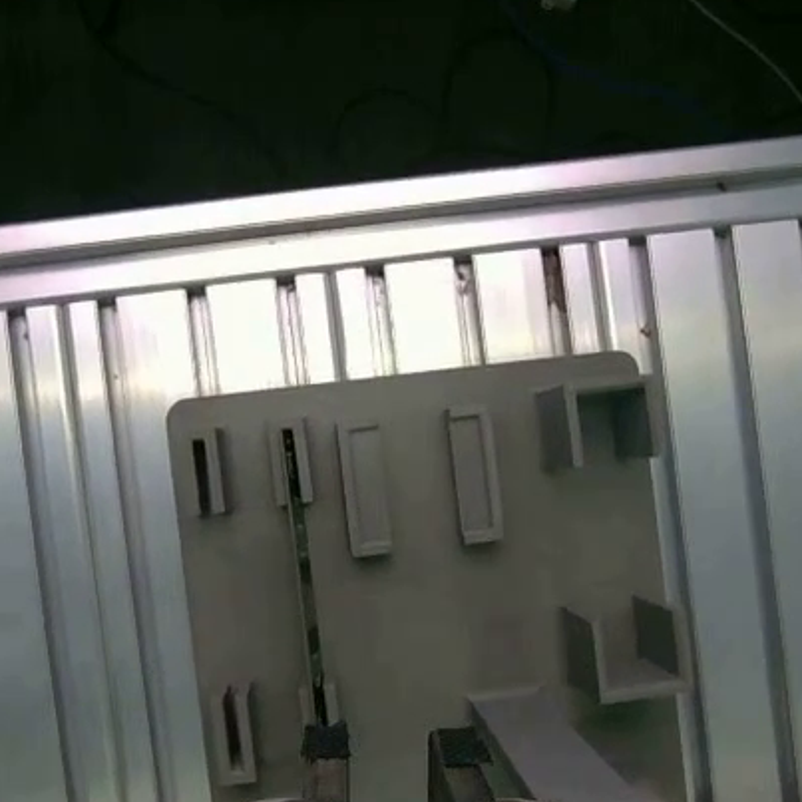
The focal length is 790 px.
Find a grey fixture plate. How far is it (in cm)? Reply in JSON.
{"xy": [456, 546], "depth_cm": 34.1}
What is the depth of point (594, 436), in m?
0.34
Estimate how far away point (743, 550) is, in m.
0.35
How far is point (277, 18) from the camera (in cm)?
116.5
